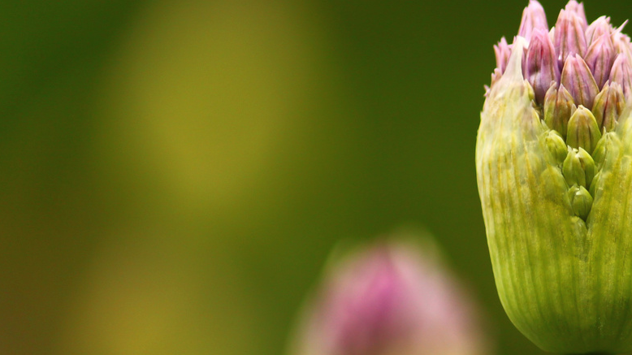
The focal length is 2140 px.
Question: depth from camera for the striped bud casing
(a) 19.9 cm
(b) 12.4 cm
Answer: a

